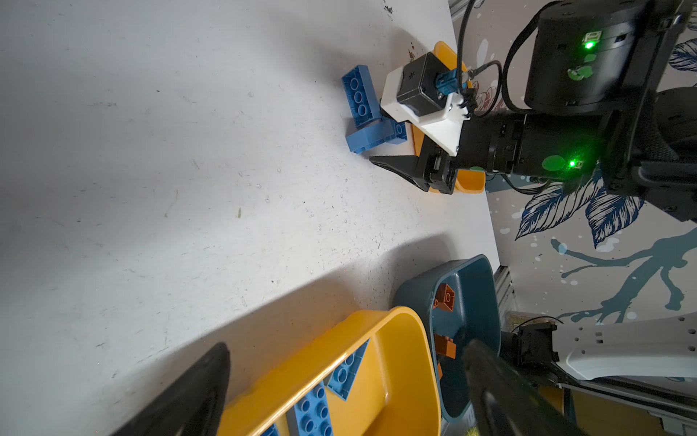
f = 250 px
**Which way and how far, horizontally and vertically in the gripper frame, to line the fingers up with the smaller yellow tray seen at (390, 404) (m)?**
0.055 m to the right, 0.244 m down.

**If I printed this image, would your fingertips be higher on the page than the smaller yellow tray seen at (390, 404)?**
Yes.

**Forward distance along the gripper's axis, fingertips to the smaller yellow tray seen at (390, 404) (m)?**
0.108 m.

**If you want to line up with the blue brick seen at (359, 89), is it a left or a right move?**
Right.

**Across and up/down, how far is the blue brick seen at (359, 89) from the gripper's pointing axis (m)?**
0.020 m to the right, 0.078 m up.

